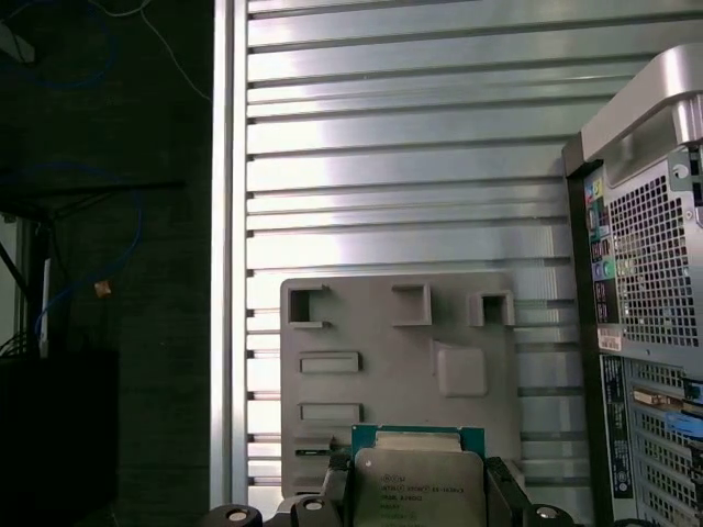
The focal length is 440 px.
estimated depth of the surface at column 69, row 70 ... 1412 mm
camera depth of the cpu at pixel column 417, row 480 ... 119 mm
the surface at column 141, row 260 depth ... 1323 mm
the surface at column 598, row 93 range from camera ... 419 mm
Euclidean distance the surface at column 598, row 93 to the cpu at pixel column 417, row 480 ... 437 mm
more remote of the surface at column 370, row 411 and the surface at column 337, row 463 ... the surface at column 370, row 411
